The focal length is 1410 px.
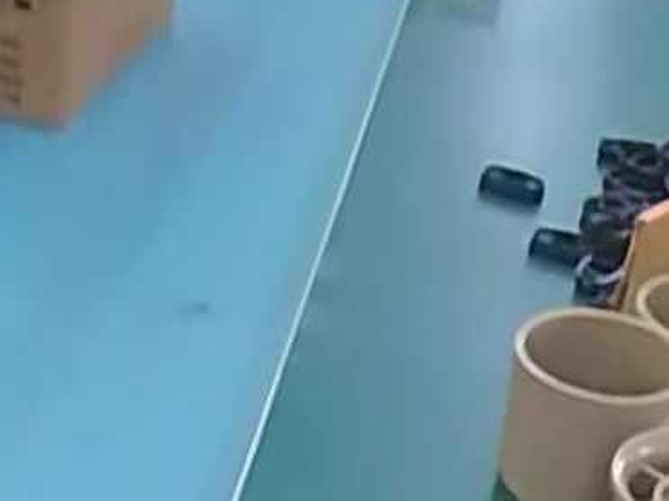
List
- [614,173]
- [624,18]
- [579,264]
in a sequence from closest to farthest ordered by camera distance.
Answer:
[579,264], [614,173], [624,18]

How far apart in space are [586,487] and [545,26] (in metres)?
0.901

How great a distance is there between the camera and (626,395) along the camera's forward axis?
432 millimetres

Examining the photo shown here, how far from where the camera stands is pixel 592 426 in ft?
1.421

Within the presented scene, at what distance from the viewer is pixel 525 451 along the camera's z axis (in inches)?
17.87

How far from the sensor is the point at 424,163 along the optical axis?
1024 mm

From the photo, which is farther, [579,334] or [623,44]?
[623,44]

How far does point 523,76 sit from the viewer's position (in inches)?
53.24

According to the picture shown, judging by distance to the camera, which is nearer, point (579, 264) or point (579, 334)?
point (579, 334)

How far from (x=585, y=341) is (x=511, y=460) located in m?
0.046

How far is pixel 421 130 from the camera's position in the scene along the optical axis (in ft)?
3.287

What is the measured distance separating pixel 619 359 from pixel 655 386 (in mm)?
14

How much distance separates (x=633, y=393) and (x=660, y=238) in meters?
0.110

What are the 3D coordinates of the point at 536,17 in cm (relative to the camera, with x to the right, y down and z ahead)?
(18.5, -21.4, 129.5)

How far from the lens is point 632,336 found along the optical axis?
46.7 cm

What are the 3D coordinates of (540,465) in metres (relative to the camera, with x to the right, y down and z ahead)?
(0.066, 0.070, 0.451)

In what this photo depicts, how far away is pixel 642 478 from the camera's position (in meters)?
0.406

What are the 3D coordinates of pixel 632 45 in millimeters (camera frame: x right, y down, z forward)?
(252, -173, 1188)

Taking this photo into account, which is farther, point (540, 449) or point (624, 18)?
point (624, 18)

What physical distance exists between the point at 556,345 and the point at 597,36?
2.682 feet

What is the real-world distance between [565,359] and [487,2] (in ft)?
1.848

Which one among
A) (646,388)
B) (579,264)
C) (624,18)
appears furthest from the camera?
(624,18)

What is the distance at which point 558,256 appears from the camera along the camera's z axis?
0.615 metres
